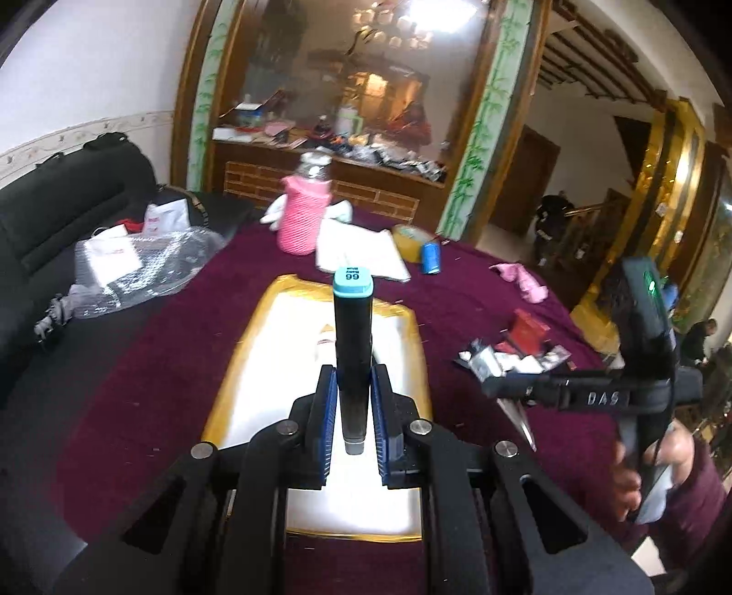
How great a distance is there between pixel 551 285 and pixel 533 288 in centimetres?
268.5

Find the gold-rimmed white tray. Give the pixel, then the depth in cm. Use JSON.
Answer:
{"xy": [413, 329], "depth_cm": 35.2}

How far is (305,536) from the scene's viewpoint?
163 mm

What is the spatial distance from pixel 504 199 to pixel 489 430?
505.2 cm

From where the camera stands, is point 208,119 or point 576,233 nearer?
point 208,119

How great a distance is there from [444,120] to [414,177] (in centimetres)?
39.2

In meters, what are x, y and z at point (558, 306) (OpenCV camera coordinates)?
(0.608, 0.017, 0.670)

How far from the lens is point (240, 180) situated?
126.0 centimetres

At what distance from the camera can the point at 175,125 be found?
1086 millimetres

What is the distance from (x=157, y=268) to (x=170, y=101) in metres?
1.274

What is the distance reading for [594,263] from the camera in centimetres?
246.4

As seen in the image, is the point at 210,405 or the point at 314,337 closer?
the point at 210,405

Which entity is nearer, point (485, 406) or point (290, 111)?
point (485, 406)

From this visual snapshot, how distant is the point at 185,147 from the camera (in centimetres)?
123.5

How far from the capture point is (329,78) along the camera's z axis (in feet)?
3.617

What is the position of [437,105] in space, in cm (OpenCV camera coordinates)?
(43.4, -99.3, 114.3)

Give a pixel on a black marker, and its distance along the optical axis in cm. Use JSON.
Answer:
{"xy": [353, 338], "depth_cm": 10.0}

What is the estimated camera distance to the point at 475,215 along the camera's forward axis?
1.409 m

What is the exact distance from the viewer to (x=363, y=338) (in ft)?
0.329
